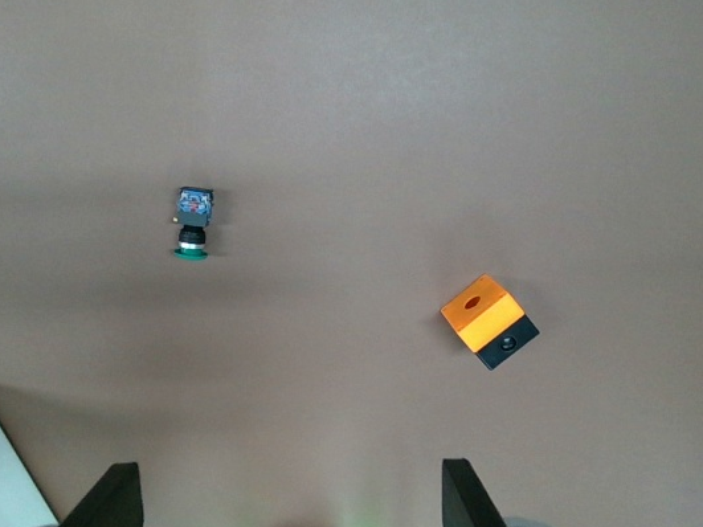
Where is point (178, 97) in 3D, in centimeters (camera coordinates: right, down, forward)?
(-18.6, -17.8, 54.6)

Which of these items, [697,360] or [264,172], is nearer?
[264,172]

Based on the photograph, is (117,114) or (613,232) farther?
(613,232)

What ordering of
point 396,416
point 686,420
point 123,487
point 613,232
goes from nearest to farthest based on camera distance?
point 123,487 < point 613,232 < point 396,416 < point 686,420

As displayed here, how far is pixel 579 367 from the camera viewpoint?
0.69m

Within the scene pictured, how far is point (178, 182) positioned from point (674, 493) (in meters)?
0.82

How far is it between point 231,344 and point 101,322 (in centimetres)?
15.9

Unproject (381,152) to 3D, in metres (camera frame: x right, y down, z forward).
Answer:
(0.034, -0.124, 0.584)

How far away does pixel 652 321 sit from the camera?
678mm

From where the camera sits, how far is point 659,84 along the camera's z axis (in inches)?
23.37

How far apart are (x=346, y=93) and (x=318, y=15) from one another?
82 mm

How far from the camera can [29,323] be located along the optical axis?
0.59 meters

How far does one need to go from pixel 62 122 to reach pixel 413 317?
0.46 meters

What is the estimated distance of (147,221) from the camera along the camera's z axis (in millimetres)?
578

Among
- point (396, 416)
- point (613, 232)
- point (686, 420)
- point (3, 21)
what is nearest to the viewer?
point (3, 21)

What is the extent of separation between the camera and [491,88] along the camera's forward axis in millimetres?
577

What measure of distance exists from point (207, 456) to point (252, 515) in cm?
11.7

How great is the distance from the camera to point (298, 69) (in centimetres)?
55.1

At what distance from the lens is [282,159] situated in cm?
57.5

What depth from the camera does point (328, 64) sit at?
0.55 meters

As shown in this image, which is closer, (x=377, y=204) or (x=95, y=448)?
(x=377, y=204)

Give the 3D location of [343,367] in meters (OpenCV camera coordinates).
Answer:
(-0.011, 0.133, 0.654)

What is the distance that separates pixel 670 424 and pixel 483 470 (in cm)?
26.9
